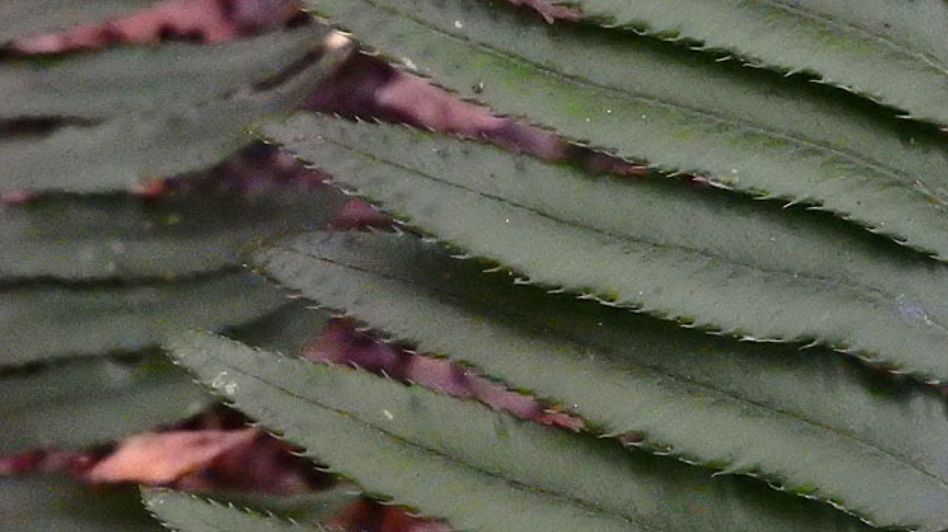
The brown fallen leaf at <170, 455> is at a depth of 8.9 inches.
